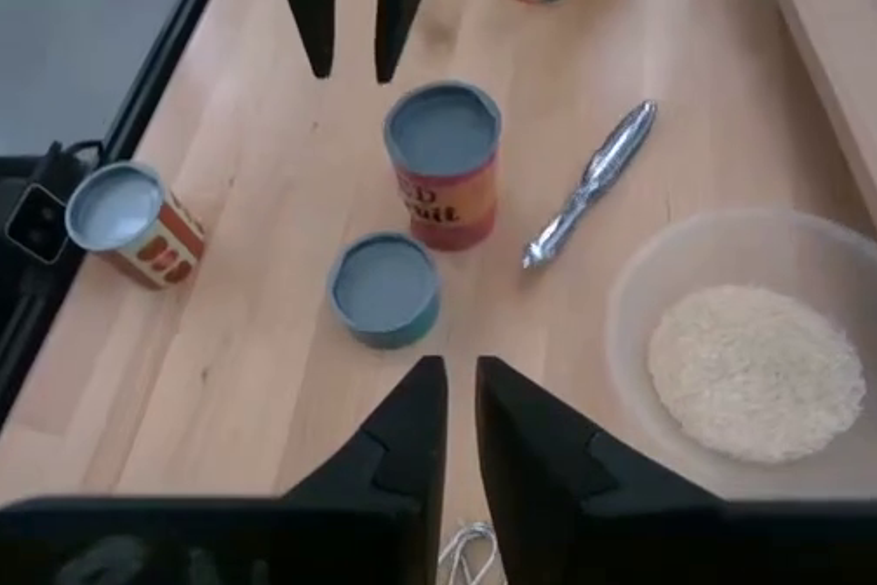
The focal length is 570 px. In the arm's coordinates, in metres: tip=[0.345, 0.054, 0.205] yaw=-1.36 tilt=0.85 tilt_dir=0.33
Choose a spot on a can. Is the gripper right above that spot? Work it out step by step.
Can: at (129, 223)
Spot straight below the gripper: (483, 517)
Gap right in the image: about -0.206 m
Gap up in the image: about 0.166 m
Image right, in the arm's axes = (cos(yaw), sin(yaw)) = (cos(-1.36), sin(-1.36)) = (0.209, -0.978)
Image up, in the arm's axes = (-sin(yaw), cos(yaw)) = (0.978, 0.209)
Move = gap right * image right + gap up * image up = -0.206 * (0.209, -0.978) + 0.166 * (0.978, 0.209) = (0.119, 0.236) m
Target = tip + move = (0.345, 0.054) + (0.119, 0.236) = (0.464, 0.290) m
Length of the move = sqrt(0.119^2 + 0.236^2) = 0.264 m
Lined up (within 0.02 m)? 0.264 >= 0.02, so no
